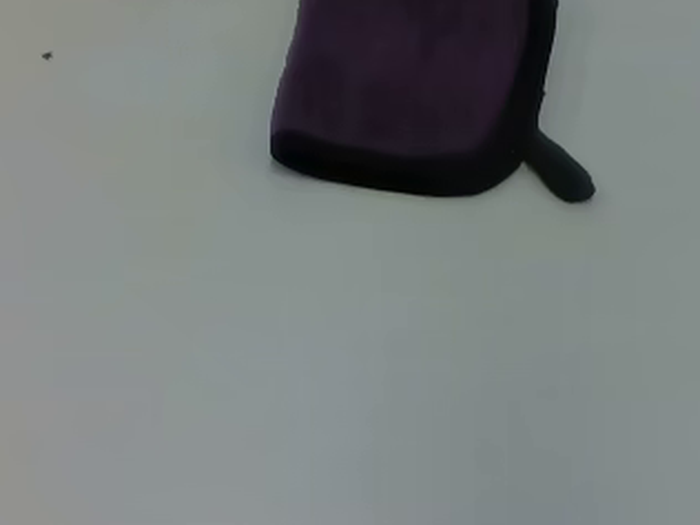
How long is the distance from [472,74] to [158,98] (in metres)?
0.135

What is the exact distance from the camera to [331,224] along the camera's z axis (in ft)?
1.810

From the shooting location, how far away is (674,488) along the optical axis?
50.0 cm

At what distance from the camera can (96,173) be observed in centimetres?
55.8

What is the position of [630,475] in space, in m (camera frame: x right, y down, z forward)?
(0.104, 0.079, 0.502)

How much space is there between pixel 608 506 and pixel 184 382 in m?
0.164

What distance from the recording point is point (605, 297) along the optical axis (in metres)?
0.541

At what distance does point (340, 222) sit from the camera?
552mm

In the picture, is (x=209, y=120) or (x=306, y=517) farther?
(x=209, y=120)

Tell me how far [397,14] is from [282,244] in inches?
4.79

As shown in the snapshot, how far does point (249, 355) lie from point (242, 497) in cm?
5.7

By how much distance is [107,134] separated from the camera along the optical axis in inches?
22.38

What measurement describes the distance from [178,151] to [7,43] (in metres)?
0.094

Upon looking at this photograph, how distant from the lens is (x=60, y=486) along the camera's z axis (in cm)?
48.9

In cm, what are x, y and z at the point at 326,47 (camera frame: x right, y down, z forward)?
(-1.0, -9.3, 57.9)

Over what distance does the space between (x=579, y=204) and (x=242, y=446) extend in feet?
0.578

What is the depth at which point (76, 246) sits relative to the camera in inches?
21.25

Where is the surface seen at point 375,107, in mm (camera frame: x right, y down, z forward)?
(11, -66, 566)

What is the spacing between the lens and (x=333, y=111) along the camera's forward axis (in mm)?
561
